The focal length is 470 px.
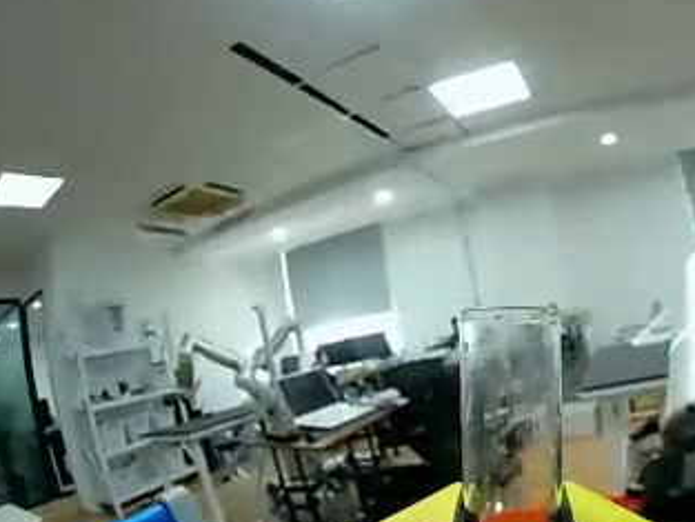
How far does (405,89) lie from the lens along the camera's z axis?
9.756 feet

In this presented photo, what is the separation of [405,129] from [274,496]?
2792 mm

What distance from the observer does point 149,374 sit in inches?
176.93

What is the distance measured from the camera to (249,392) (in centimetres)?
275.0

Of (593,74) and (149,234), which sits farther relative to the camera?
(149,234)

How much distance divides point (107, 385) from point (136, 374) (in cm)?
36.2

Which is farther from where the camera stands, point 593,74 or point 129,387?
point 129,387

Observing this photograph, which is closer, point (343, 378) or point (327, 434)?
point (327, 434)

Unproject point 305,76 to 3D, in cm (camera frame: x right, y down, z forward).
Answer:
(-31.2, -107.9, 267.1)

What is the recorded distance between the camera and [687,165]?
410.5 centimetres

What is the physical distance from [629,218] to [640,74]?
2.049m

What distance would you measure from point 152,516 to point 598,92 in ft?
12.482

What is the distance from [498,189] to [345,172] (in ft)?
6.199

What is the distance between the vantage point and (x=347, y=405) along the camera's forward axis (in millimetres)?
2379

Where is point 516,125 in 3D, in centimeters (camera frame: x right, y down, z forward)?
(131.2, -113.6, 358.1)

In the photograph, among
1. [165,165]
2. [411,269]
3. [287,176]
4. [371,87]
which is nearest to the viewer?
[371,87]

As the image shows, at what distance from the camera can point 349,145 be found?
3.769 meters

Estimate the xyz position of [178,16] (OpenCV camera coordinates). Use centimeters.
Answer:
(-87.9, -111.3, 190.7)

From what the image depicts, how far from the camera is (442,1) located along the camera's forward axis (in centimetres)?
208.0

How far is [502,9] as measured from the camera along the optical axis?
2.152 m

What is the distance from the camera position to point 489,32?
2.363m

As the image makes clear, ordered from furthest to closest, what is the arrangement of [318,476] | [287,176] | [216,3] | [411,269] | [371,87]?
1. [411,269]
2. [287,176]
3. [371,87]
4. [318,476]
5. [216,3]

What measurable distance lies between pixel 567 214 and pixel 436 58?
288.2cm
